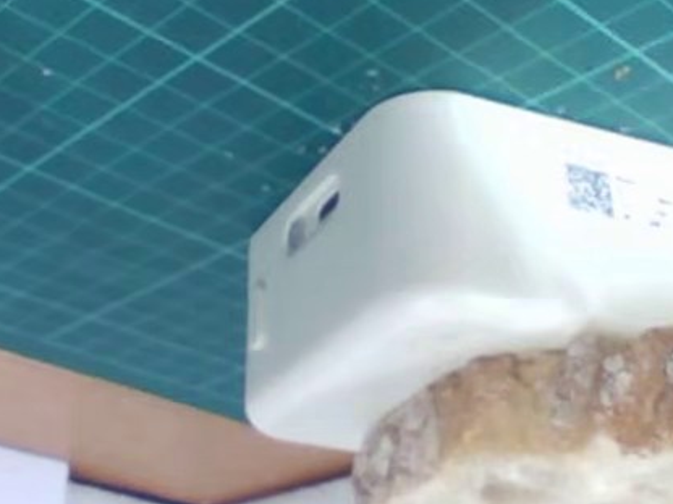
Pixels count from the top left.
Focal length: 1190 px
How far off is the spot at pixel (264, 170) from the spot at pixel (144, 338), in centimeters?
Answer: 13.7
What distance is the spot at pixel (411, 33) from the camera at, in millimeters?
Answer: 293
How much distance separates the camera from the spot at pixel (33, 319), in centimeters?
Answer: 44.5
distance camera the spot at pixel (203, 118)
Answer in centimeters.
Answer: 32.6
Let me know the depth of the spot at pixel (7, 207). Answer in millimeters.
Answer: 369
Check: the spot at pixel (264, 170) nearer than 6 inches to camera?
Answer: No
